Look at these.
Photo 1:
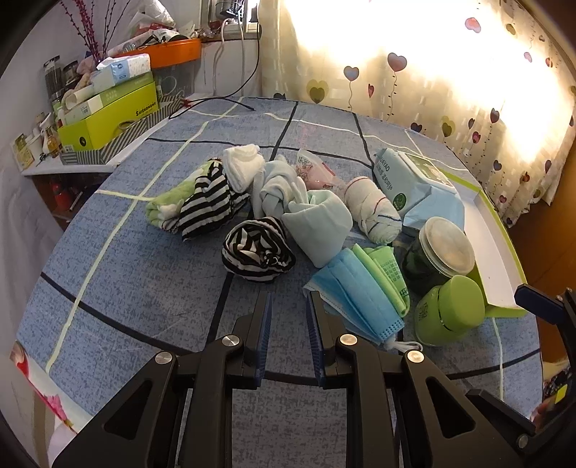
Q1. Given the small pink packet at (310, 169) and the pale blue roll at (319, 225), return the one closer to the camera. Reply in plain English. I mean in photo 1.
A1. The pale blue roll, by the look of it.

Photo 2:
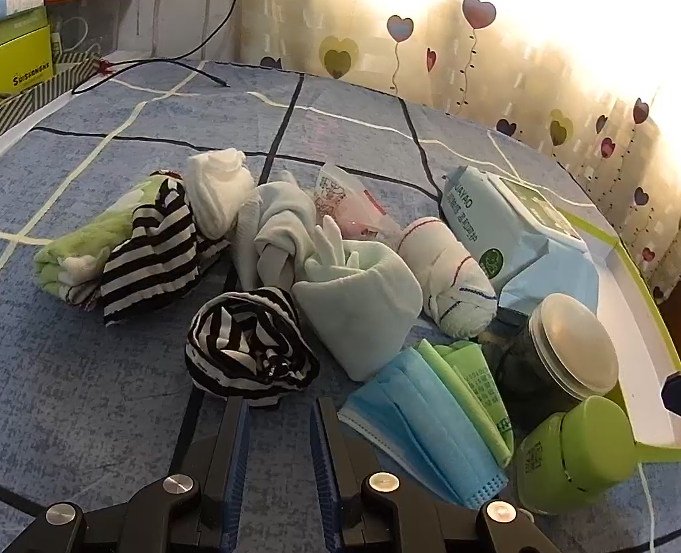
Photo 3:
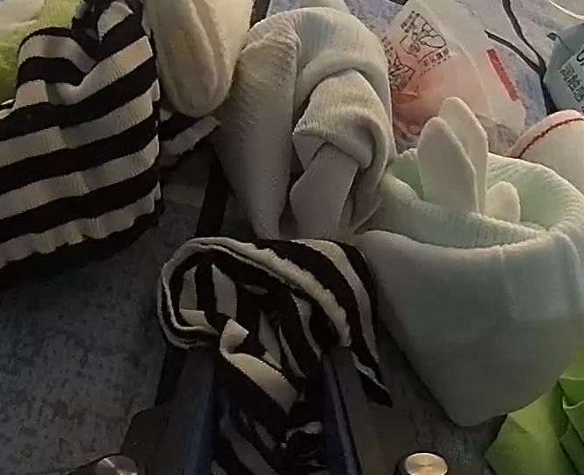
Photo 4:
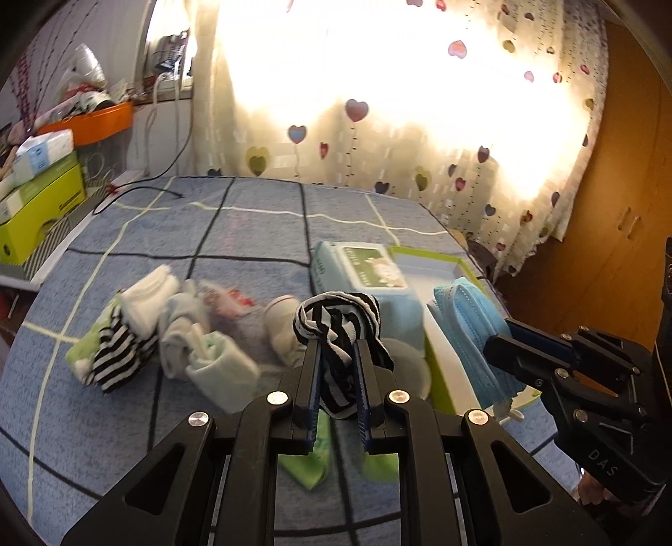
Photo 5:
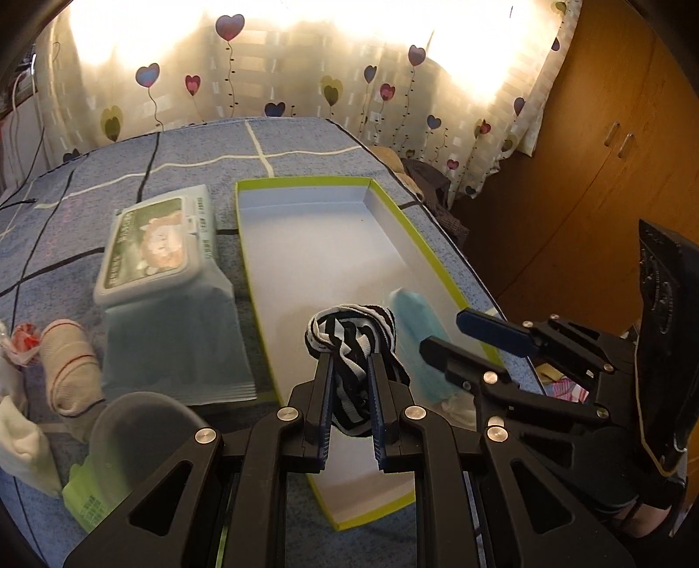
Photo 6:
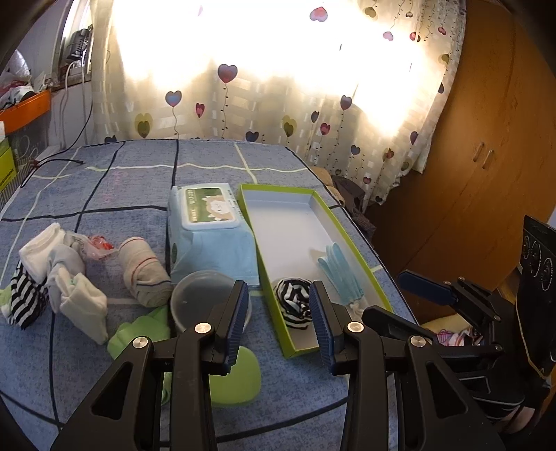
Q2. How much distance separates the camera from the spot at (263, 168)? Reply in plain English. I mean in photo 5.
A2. Depth: 12 in.

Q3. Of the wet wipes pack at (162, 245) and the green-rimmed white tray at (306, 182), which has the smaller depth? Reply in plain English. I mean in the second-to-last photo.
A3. That's the wet wipes pack.

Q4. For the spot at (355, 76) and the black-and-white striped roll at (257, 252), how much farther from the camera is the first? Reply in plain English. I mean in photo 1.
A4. I'd say 11 in.

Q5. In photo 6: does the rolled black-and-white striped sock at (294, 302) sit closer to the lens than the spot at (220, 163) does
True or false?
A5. true

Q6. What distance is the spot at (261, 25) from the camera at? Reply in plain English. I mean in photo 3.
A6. Roughly 6 in from the viewpoint.

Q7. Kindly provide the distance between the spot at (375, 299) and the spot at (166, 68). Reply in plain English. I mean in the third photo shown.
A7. Just about 3 in.

